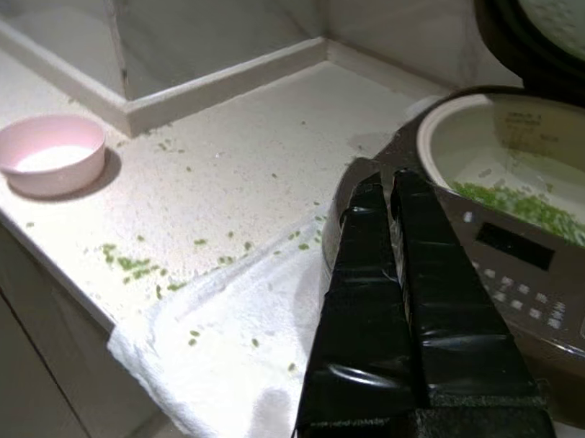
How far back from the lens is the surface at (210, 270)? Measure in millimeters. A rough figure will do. 489 mm
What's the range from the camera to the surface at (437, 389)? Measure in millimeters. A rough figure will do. 67 mm
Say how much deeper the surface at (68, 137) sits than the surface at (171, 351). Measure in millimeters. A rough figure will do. 213 mm
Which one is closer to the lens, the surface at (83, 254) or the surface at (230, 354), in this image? The surface at (230, 354)
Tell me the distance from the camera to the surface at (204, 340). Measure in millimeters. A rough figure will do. 422 mm
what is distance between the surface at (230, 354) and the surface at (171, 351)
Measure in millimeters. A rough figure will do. 50 mm
